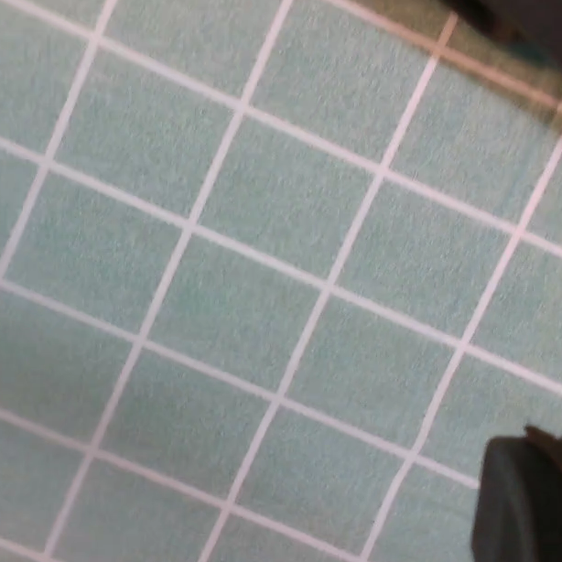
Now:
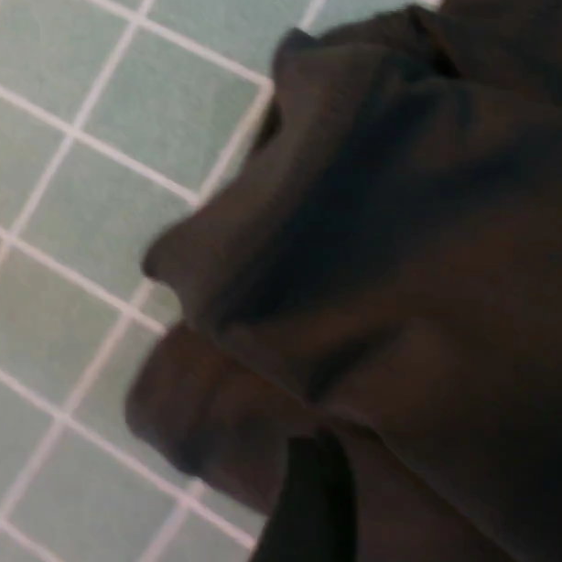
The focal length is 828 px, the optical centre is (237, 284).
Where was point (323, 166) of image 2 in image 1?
out of view
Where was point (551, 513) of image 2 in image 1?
out of view
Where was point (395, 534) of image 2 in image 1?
out of view
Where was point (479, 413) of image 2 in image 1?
out of view
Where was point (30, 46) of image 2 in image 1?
out of view
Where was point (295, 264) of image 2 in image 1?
out of view
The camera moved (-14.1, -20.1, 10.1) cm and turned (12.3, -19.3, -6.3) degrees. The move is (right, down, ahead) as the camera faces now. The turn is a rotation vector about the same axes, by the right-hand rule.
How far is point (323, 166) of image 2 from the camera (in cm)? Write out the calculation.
Match in image 1: out of view, so can't triangulate
Estimated depth ≈ 21.5 cm
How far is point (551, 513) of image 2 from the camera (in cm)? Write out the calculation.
Match in image 1: out of view, so can't triangulate
Estimated depth ≈ 19.0 cm
